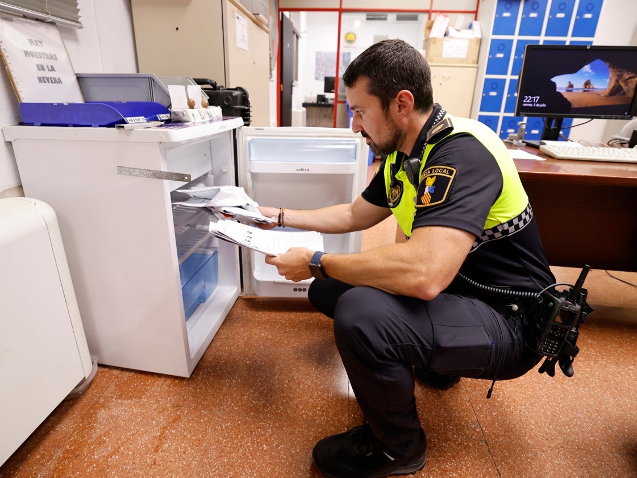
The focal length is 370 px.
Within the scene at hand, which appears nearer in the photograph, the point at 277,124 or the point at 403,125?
the point at 403,125

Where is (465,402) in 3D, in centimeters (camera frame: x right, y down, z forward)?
(51, 57, 128)

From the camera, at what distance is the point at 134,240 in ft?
3.71

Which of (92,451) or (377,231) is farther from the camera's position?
(377,231)

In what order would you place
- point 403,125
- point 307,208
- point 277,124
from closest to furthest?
point 403,125, point 307,208, point 277,124

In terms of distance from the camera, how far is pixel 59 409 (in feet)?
3.81

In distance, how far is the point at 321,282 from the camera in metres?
1.22

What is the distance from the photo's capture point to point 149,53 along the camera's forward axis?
1.73 meters

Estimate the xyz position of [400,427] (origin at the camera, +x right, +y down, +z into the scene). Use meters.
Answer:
(0.21, 0.48, 0.93)

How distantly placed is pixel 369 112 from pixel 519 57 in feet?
14.8

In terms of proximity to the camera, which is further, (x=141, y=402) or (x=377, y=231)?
(x=377, y=231)

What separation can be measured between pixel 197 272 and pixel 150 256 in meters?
0.49

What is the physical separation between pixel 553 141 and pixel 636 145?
375 mm

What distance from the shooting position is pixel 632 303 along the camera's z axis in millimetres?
1995

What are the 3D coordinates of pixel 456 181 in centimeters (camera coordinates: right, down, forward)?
(31, -13, 82)

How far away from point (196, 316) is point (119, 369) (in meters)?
0.36

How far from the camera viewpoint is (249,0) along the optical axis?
2243mm

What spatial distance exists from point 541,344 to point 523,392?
0.57 metres

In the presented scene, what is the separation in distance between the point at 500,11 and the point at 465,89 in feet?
2.89

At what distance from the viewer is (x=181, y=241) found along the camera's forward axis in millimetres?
1550

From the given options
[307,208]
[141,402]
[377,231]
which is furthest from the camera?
[377,231]

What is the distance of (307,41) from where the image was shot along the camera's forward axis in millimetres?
6791

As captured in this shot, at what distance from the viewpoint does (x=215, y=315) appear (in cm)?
161
